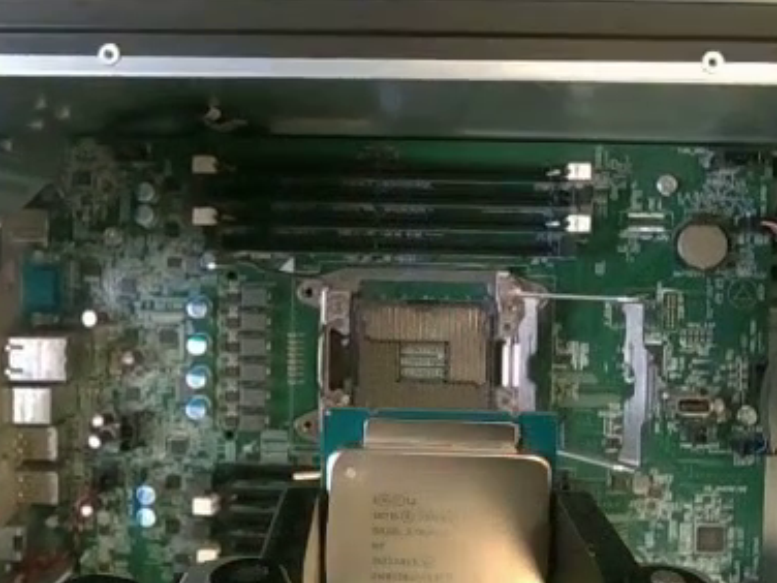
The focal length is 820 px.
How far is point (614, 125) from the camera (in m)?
0.299
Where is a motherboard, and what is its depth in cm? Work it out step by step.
Location: (234, 296)
Endpoints: (9, 364), (763, 364)
Size in the image = 763 - 9 = 754 px
Physical size ≈ 30.4 cm
Depth = focal length * physical size / size in the image = 820 * 30.4 / 754 = 33.1 cm
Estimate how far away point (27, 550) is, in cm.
32.8
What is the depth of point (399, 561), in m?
0.145
